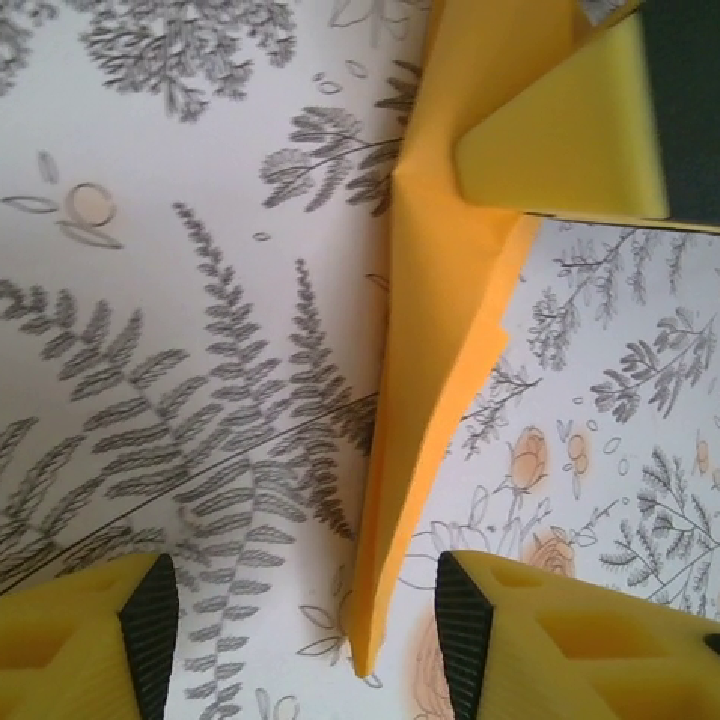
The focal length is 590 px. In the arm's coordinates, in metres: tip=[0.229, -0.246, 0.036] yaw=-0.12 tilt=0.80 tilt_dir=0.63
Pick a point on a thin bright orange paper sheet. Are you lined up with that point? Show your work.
Thin bright orange paper sheet: pixel (460, 252)
Where the gripper would land if lowered straight down: (232, 548)
Offset right in the image ≈ 0.045 m
Offset up in the image ≈ 0.059 m
Image right, in the arm's axes = (cos(yaw), sin(yaw)) = (cos(-0.12), sin(-0.12)) = (0.993, -0.120)
Image up, in the arm's axes = (-sin(yaw), cos(yaw)) = (0.120, 0.993)
Move = offset right × image right + offset up × image up = 0.045 × (0.993, -0.120) + 0.059 × (0.120, 0.993) = (0.052, 0.053) m
New position = tip + move = (0.229, -0.246) + (0.052, 0.053) = (0.281, -0.193) m
Length of the move = √(0.052² + 0.053²) = 0.074 m
Lined up (within 0.02 m)? 0.074 ≥ 0.02, so no
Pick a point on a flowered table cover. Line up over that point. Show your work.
Flowered table cover: pixel (98, 286)
Where the gripper would land if lowered straight down: (232, 548)
Offset right in the image ≈ -0.026 m
Offset up in the image ≈ 0.048 m
Image right, in the arm's axes = (cos(yaw), sin(yaw)) = (cos(-0.12), sin(-0.12)) = (0.993, -0.120)
Image up, in the arm's axes = (-sin(yaw), cos(yaw)) = (0.120, 0.993)
Move = offset right × image right + offset up × image up = -0.026 × (0.993, -0.120) + 0.048 × (0.120, 0.993) = (-0.020, 0.051) m
New position = tip + move = (0.229, -0.246) + (-0.020, 0.051) = (0.209, -0.195) m
Length of the move = √((-0.020)² + 0.051²) = 0.055 m
Already lined up (within 0.02 m)? 0.055 ≥ 0.02, so no
